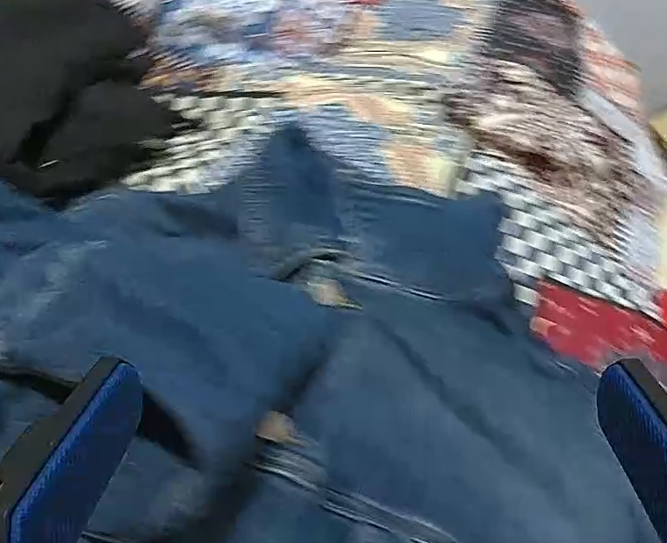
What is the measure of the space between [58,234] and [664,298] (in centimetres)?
54.2

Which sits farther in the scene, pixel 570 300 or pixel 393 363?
pixel 570 300

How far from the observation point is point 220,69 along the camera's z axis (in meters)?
0.500

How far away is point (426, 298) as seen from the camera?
0.333 metres

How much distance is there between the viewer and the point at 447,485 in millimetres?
261

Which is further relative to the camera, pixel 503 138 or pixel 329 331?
pixel 503 138

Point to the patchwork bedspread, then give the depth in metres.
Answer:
[383,53], 0.587 metres

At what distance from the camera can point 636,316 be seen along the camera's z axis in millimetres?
393

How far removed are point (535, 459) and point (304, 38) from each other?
1.737ft

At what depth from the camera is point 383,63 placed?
0.577 metres

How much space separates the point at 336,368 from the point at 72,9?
1.319 feet

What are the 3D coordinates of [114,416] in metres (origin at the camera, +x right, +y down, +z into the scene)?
(-0.044, 0.030, 0.100)

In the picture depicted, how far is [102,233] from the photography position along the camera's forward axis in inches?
12.95

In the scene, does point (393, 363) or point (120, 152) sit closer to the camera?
point (393, 363)

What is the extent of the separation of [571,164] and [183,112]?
0.400 meters

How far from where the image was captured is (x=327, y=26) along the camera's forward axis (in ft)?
2.028

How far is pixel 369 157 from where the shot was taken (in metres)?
0.409

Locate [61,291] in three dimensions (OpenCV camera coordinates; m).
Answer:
(-0.160, 0.015, 0.291)
